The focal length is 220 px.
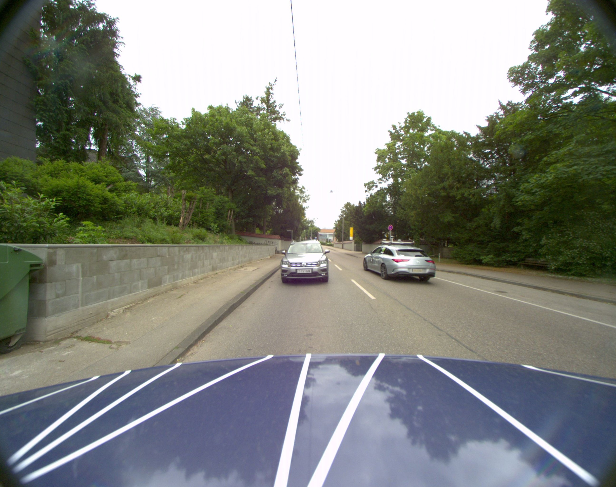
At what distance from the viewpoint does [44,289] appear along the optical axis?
10.4 feet

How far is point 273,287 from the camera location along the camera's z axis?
814 centimetres

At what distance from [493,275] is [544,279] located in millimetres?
1854

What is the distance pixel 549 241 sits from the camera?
1066 cm

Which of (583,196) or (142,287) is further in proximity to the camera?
(583,196)

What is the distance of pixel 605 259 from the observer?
29.5 feet

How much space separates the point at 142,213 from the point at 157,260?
5.67m

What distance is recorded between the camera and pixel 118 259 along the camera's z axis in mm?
4397

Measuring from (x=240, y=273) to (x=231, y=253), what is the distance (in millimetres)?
1083

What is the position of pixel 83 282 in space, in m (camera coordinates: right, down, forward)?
(-3.87, 0.63, 3.70)

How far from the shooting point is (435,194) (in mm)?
17309

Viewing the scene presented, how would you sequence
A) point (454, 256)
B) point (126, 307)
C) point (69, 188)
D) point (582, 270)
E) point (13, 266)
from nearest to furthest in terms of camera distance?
point (13, 266), point (126, 307), point (69, 188), point (582, 270), point (454, 256)

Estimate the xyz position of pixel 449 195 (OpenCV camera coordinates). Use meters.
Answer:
(10.64, -3.83, 16.42)

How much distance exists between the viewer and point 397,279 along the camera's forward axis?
7.39m

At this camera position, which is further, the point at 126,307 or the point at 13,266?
the point at 126,307

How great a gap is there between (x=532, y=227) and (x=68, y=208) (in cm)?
1775

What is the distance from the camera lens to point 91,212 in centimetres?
578

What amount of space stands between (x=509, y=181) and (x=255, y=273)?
1436cm

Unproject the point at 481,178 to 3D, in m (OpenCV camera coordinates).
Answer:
(10.71, -4.19, 13.42)

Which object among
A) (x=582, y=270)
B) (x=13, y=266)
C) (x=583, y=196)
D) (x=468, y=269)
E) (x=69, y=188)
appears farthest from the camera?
(x=468, y=269)

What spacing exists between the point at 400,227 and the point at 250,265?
69.3 feet

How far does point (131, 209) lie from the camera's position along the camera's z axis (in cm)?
896

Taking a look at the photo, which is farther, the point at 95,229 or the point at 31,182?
the point at 95,229
